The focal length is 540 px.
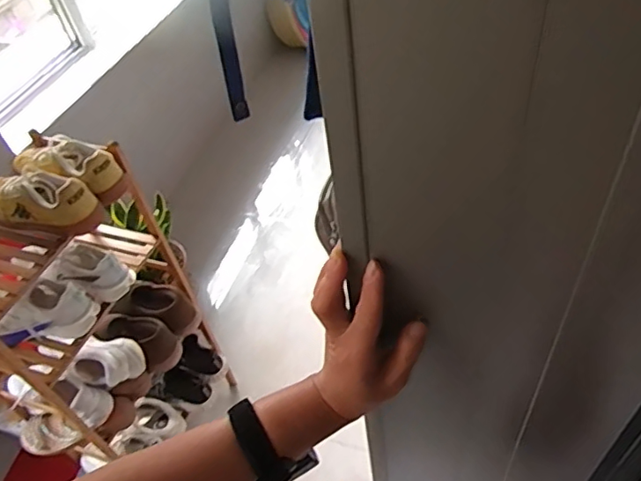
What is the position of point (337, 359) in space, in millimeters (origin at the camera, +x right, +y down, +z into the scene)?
(13, 92, 416)

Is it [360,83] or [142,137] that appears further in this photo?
[142,137]

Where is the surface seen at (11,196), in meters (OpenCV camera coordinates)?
(-0.524, -0.076, 0.936)

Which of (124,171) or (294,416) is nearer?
(294,416)

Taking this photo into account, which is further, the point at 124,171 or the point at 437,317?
the point at 124,171

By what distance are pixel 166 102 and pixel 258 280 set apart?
78.7 cm

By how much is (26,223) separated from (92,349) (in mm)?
327

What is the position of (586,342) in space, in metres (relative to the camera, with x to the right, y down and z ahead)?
(0.280, 0.107, 0.555)

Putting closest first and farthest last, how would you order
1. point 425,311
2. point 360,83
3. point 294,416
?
point 360,83 → point 425,311 → point 294,416

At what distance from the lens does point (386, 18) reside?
0.245 metres

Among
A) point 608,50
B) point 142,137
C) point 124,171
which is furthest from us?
point 142,137

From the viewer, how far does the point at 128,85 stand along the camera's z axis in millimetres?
1981

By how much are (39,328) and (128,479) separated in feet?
2.297

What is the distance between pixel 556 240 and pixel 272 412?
27.0 centimetres

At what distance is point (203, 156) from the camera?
2308mm

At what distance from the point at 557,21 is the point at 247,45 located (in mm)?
1957

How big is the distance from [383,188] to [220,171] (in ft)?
6.730

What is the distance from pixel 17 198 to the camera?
933 mm

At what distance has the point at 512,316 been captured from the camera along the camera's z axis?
1.247ft

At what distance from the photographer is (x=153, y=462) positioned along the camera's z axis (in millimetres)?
411

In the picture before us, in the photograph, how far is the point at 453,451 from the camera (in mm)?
609

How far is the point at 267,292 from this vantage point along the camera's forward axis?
195.4 cm

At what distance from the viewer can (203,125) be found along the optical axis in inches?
89.09
